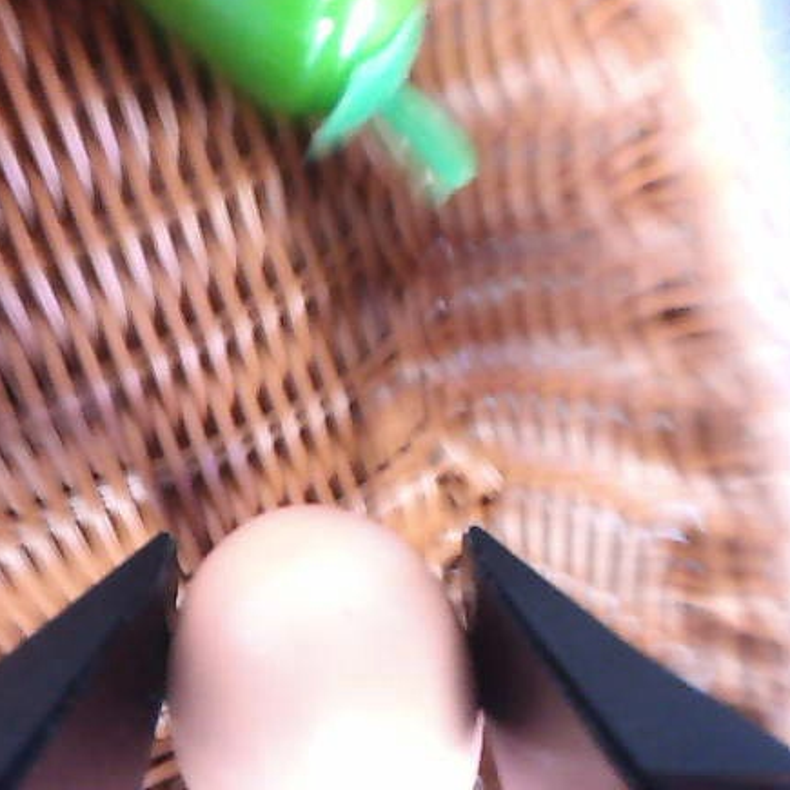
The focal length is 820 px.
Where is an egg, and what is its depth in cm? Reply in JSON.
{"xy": [318, 676], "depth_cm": 9.1}
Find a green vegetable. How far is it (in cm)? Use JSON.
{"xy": [302, 8], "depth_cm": 11.2}
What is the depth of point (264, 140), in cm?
15.2
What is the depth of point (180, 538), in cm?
16.2
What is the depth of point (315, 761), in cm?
8.8
